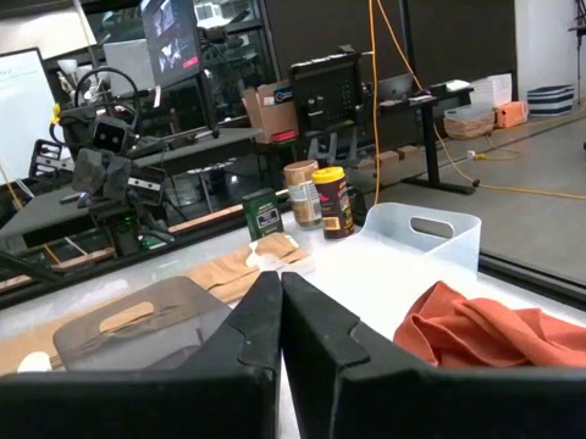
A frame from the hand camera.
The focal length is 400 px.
With respect to the gripper tips, the lateral displacement of the orange cloth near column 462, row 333 is 13.6 centimeters right.
The remaining forward travel before the fingers are even with the orange cloth is 12.8 centimeters.
